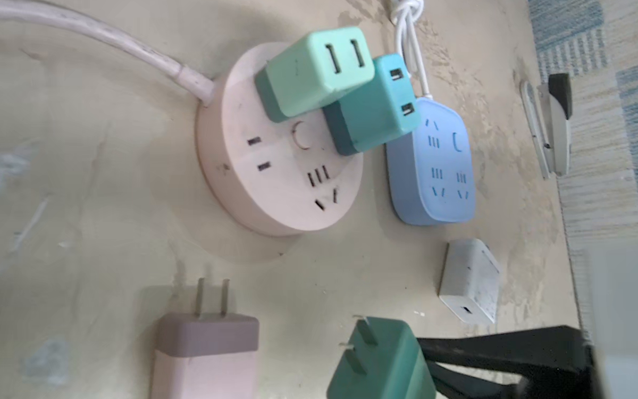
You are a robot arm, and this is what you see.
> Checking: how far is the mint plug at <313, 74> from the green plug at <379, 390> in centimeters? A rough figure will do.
About 12 centimetres.
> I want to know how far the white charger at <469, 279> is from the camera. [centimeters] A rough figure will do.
About 31 centimetres.
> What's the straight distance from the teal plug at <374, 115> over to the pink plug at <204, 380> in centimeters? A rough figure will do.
About 14 centimetres.
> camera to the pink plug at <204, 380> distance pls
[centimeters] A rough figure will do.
About 15 centimetres.
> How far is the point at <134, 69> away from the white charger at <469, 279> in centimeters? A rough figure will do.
About 29 centimetres.
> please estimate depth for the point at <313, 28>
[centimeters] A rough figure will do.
About 26 centimetres.
